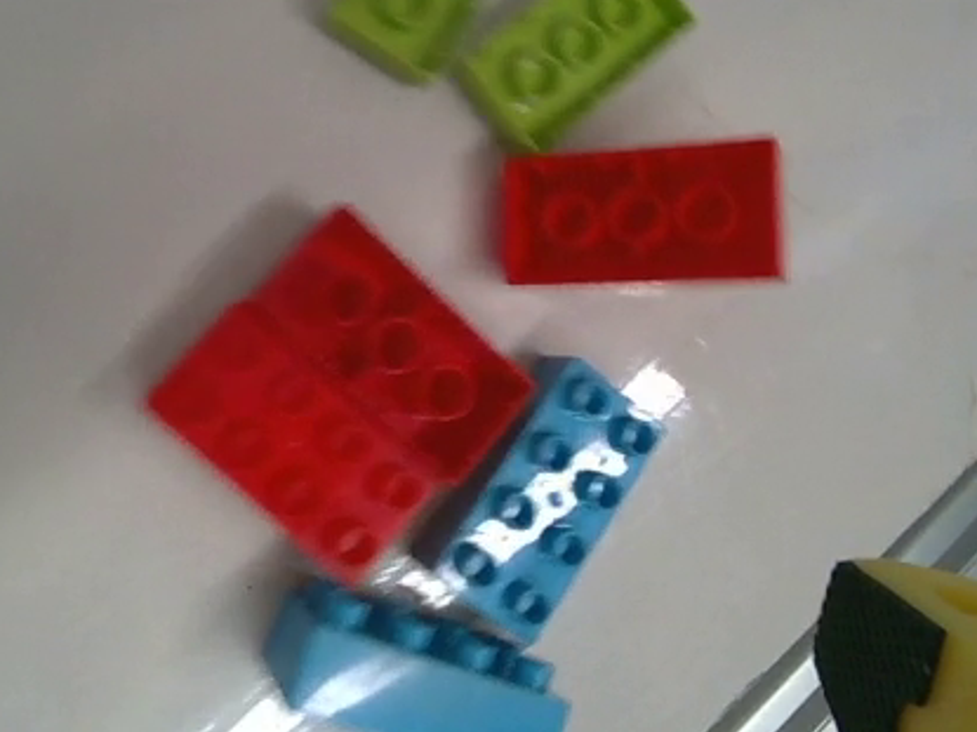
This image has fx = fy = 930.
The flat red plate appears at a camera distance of 20.8 cm.
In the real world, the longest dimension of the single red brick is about 6.4 cm.
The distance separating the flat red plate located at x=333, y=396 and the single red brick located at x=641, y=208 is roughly 8.5 cm.
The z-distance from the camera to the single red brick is 21.9 cm.
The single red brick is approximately 3.2 cm in width.
